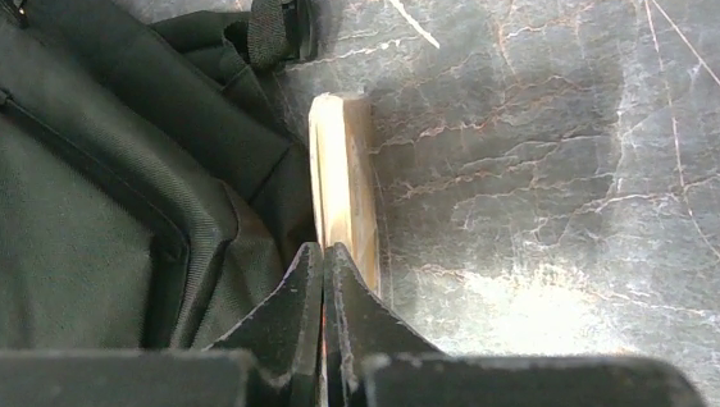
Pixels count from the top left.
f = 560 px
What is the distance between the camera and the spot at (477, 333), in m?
Estimated at 0.228 m.
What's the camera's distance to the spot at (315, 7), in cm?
Maybe 26.2 cm.
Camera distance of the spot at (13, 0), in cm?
About 30.8 cm.
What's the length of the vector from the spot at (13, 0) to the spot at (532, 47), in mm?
294 mm
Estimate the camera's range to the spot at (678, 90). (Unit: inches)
I'd estimate 6.5 in.
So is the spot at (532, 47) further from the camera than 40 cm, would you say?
No
